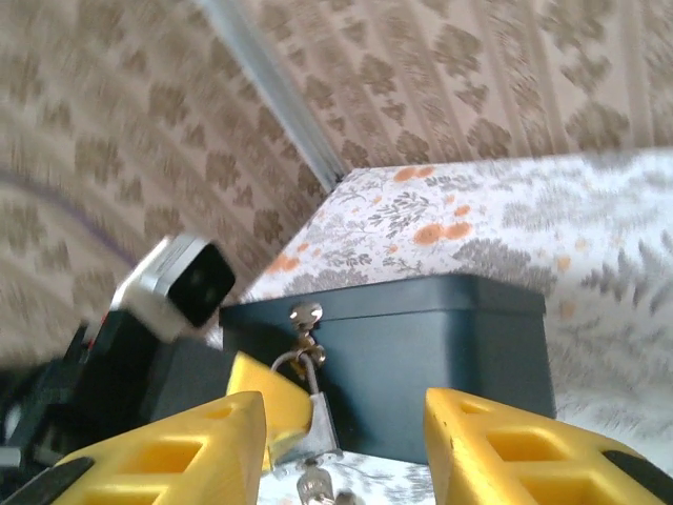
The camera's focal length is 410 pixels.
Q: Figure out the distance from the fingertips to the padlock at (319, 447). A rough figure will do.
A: Approx. 9 centimetres
